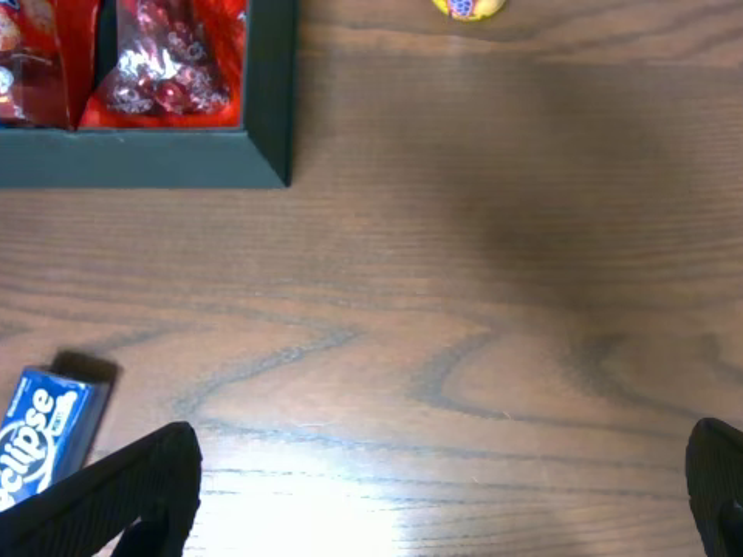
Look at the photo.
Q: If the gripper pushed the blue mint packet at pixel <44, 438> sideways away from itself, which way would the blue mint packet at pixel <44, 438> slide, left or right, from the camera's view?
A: left
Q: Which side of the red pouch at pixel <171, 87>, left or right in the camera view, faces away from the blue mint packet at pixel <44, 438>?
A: right
